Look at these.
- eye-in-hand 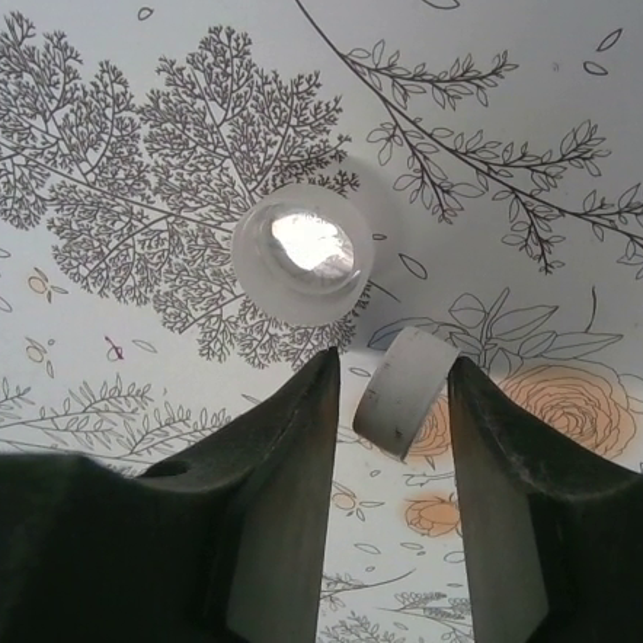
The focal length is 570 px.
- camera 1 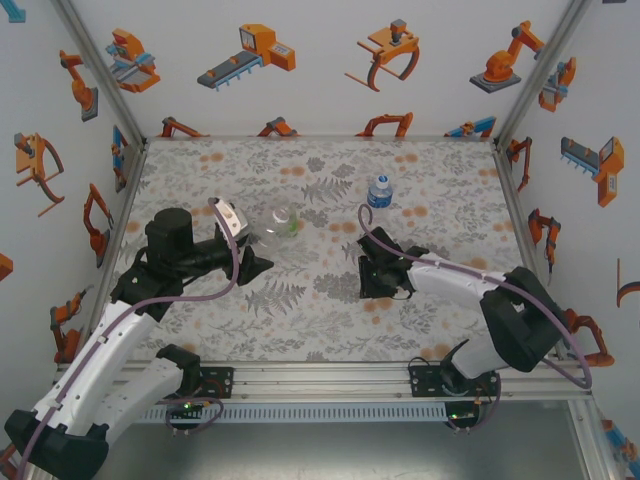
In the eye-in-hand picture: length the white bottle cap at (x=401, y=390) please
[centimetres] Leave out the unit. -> 3
